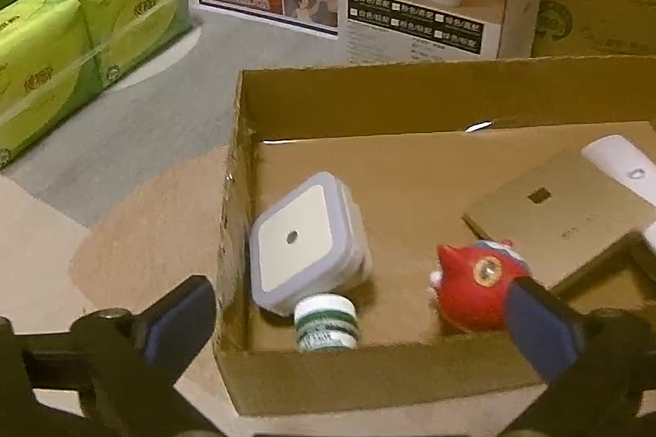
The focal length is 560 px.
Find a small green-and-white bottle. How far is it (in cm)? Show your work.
Position in the image: (327, 321)
Endpoints: (293, 327), (357, 318)
Size in the image = sqrt((357 - 293)**2 + (327 - 318)**2) = 65 px
Real size ~ 3.1 cm
Distance = focal length * real size / size in the image = 560 * 3.1 / 65 = 26.7 cm
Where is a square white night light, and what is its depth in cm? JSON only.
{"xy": [295, 244], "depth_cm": 28.2}
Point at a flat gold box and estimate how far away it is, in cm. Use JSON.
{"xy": [561, 214], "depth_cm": 31.2}
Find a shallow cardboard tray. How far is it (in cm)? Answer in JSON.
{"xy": [377, 379], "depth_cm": 22.8}
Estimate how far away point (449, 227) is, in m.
0.348
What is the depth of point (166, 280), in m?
0.309
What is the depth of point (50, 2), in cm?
39.8
